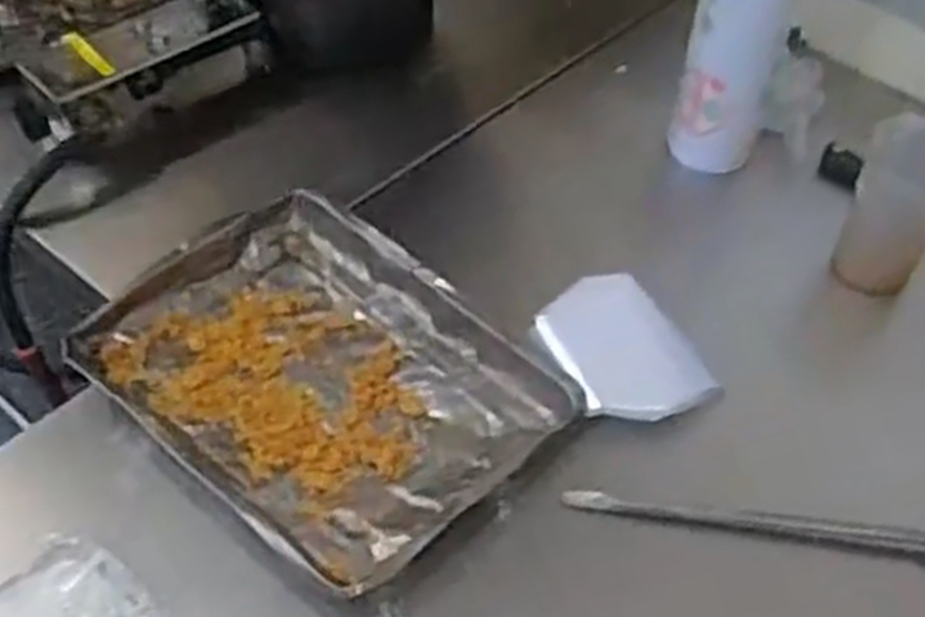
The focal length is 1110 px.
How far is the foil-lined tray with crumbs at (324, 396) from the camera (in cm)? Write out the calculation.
Opposite edges: (180, 249), (474, 510)
True size ≈ 33.4 cm
Apparent size = sqrt((474 - 180)^2 + (510 - 249)^2) = 393 px
Depth = focal length * true size / apparent size = 1110 * 33.4 / 393 = 94.3 cm
